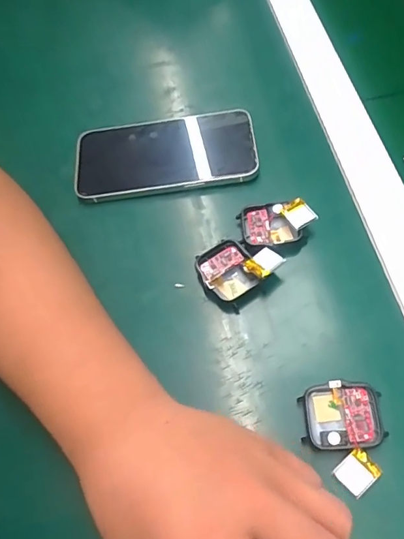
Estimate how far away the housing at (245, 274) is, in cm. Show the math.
Edges: (206, 289), (269, 248)
Physical size parallel to the image plane ≈ 5.2 cm
Size in the image = sqrt((269 - 206)^2 + (289 - 248)^2) = 75 px
Focal length ≈ 460 px
Distance from the camera = focal length * physical size / size in the image = 460 * 5.2 / 75 = 31.9 cm
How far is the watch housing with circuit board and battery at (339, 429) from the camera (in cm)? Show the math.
Edges: (355, 382), (355, 498)
Physical size parallel to the image plane ≈ 6.6 cm
Size in the image = 498 - 382 = 116 px
Distance from the camera = focal length * physical size / size in the image = 460 * 6.6 / 116 = 26.2 cm
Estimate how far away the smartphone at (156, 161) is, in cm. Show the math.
Edges: (75, 168), (255, 143)
Physical size parallel to the image plane ≈ 14.8 cm
Size in the image = sqrt((255 - 75)^2 + (168 - 143)^2) = 182 px
Distance from the camera = focal length * physical size / size in the image = 460 * 14.8 / 182 = 37.4 cm
